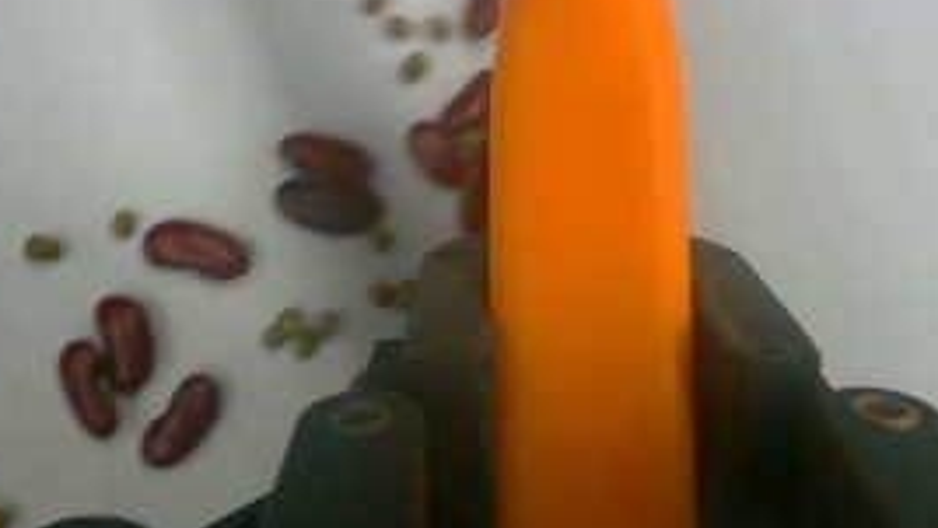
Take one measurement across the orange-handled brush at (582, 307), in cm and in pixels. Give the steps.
Actual size ≈ 2.0 cm
Edges: (492, 310), (691, 305)
Size in the image = √((691 − 492)² + (310 − 305)²) = 199 px
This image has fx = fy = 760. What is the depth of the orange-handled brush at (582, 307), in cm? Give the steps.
Distance = focal length × actual size ÷ size in the image = 760 × 2.0 ÷ 199 = 7.6 cm
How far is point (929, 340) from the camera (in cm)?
17.9
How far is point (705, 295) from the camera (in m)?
0.08
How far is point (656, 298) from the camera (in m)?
0.07
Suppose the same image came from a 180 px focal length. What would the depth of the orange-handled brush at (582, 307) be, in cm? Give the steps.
Distance = focal length × actual size ÷ size in the image = 180 × 2.0 ÷ 199 = 1.8 cm
